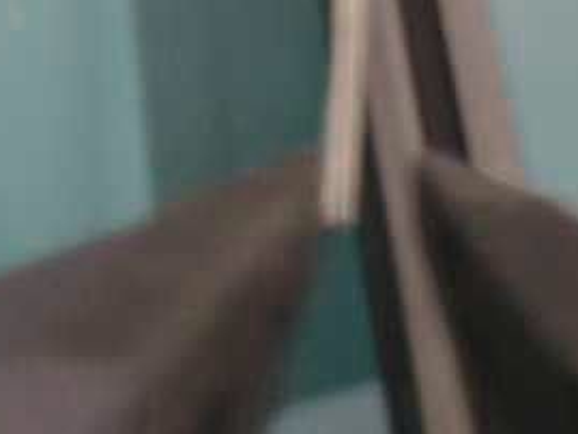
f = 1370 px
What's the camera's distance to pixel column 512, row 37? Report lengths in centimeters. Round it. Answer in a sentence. Its depth is about 23 centimetres.
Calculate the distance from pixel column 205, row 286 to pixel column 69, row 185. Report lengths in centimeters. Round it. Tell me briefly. Around 12 centimetres.
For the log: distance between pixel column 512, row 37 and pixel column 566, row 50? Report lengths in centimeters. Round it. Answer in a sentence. It comes to 1 centimetre.
